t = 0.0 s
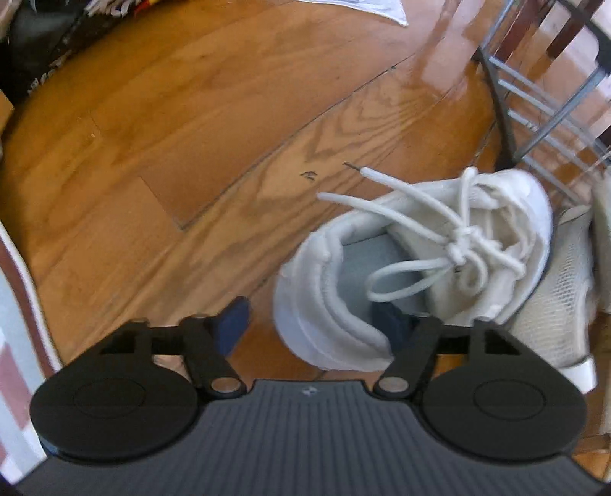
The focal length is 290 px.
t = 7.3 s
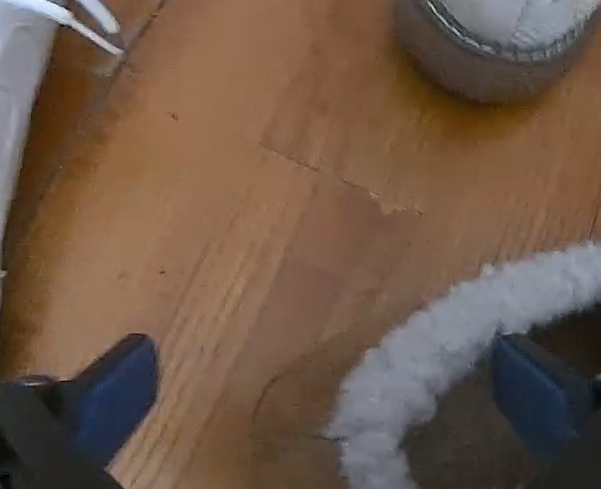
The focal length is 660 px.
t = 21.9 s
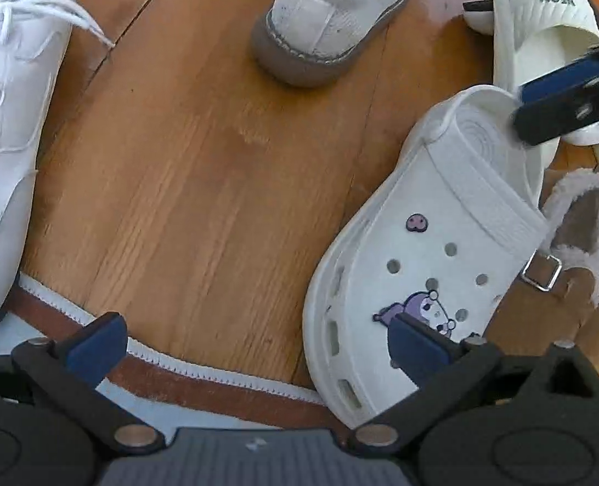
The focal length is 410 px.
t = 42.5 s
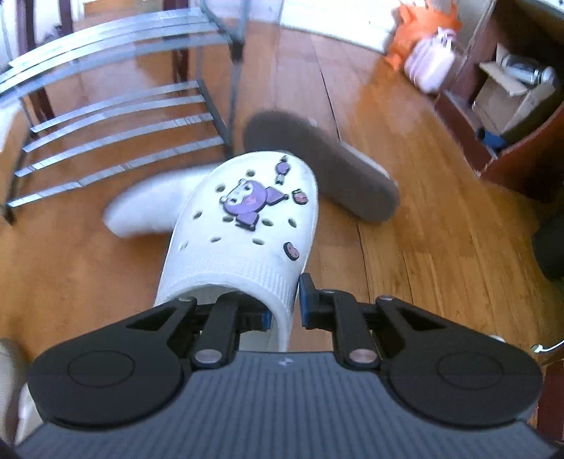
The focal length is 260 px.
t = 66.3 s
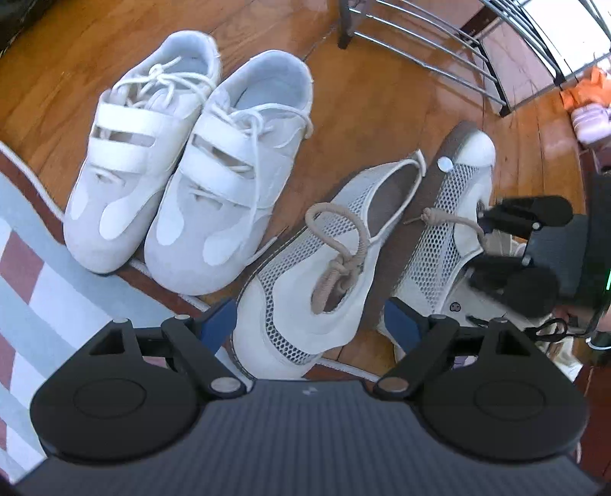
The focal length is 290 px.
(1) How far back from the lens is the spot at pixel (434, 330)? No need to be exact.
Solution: 9cm.
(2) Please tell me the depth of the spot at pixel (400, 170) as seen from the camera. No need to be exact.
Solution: 26cm.
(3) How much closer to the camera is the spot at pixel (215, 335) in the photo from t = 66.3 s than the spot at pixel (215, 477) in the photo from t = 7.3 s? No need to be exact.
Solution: 11cm.
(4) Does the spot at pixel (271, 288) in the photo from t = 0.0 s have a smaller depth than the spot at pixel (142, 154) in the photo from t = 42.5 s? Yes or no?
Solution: Yes.
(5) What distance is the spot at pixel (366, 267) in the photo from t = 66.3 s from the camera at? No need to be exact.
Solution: 24cm.
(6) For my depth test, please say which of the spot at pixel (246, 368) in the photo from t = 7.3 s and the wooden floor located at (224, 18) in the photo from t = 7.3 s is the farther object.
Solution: The wooden floor located at (224, 18) in the photo from t = 7.3 s.
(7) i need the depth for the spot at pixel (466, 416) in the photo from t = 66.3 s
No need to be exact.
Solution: 5cm.
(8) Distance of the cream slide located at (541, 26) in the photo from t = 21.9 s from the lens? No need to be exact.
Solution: 29cm.
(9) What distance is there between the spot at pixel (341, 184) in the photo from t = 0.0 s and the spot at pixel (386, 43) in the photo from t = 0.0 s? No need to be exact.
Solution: 27cm.
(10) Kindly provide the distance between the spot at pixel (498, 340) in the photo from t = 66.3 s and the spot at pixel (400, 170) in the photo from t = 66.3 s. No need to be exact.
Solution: 22cm.
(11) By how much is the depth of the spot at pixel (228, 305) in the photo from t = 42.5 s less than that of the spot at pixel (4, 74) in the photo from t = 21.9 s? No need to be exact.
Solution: 7cm.
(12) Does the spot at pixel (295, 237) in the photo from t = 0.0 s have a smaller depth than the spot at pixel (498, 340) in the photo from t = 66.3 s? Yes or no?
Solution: No.
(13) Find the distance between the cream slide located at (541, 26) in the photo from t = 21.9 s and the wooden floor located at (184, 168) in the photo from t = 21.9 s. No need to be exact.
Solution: 34cm.
